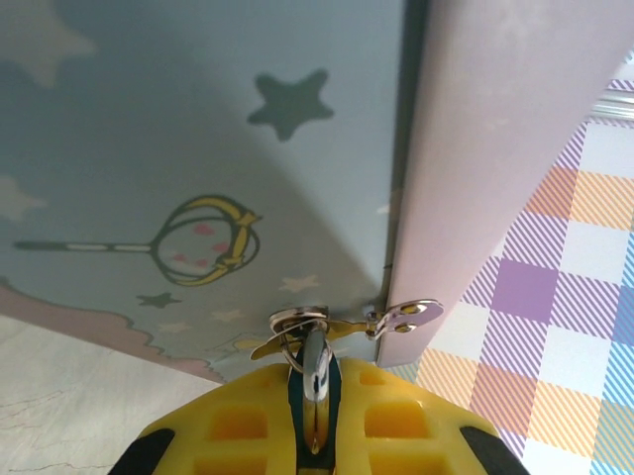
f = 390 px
how far point [575, 202] from point [580, 369]
(in m) -> They're about 0.268 m apart.
i need the depth for point [495, 363]
(in m) -> Depth: 0.620 m.
how far is point [85, 429] from point [543, 427] in real life
(in m) -> 0.653 m
What's the depth of point [580, 369] in this frame (m)? -> The camera is 0.592 m from point [580, 369].
How far apart, point to point, are point [496, 263] and point [495, 363] (m)? -> Looks like 0.162 m.
